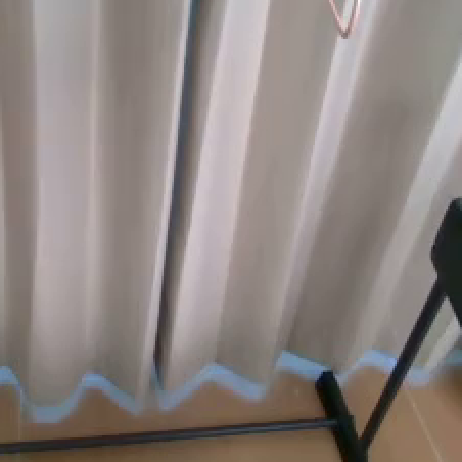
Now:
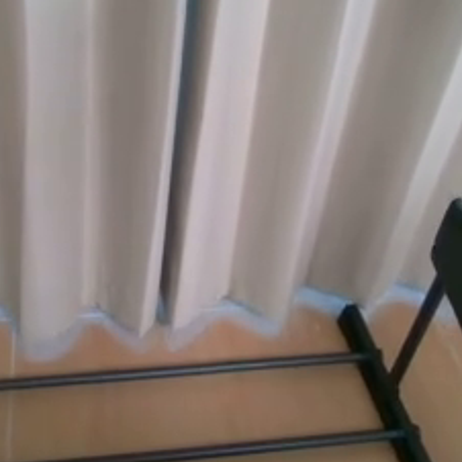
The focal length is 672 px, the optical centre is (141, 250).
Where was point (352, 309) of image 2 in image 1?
[329, 375]
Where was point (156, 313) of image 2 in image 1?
[151, 377]
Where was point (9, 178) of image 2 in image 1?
[20, 274]
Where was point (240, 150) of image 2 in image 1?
[225, 248]
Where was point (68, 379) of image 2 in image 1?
[71, 442]
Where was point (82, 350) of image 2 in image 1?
[84, 413]
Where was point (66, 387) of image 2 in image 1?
[69, 450]
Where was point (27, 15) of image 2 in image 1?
[40, 151]
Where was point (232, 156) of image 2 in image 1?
[218, 254]
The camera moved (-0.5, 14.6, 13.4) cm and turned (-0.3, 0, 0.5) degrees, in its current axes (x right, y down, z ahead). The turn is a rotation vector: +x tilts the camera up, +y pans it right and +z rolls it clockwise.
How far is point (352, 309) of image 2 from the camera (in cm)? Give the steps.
In image 1: (329, 375)
Lens distortion: small
Corrected for the turn = (329, 375) rotated by (0.3, 0, -0.5) degrees = (330, 370)
Disparity in y = 370 - 309 = 61 px
Pixels from centre = 370 - 250 = 120 px
Depth = (focal length · move down - pixels from centre · move ahead) / disparity = (672 · 14.6 - 120 · 13.4) / 61 = (9811.2 - 1608) / 61 = 8203.2 / 61 = 134.5 cm
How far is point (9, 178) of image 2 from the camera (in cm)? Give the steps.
In image 1: (20, 274)
Lens distortion: small
Corrected for the turn = (20, 274) rotated by (0.3, 0, -0.5) degrees = (20, 272)
Disparity in y = 272 - 178 = 94 px
Pixels from centre = 272 - 250 = 22 px
Depth = (focal length · move down - pixels from centre · move ahead) / disparity = (672 · 14.6 - 22 · 13.4) / 94 = (9811.2 - 294.8) / 94 = 9516.4 / 94 = 101.2 cm
